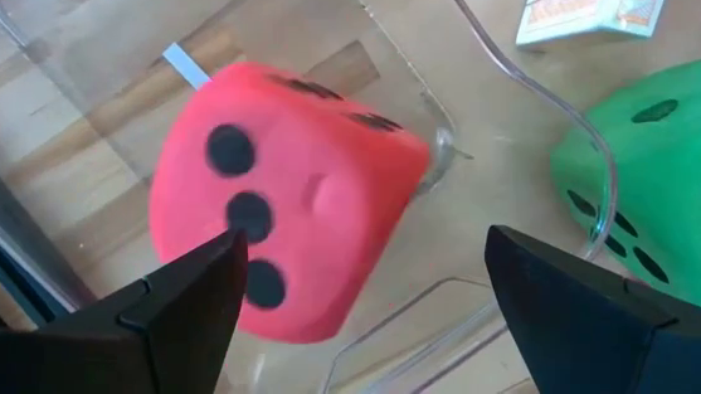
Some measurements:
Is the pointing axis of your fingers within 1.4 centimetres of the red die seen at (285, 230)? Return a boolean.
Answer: false
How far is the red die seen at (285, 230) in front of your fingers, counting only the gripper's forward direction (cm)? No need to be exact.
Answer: 2
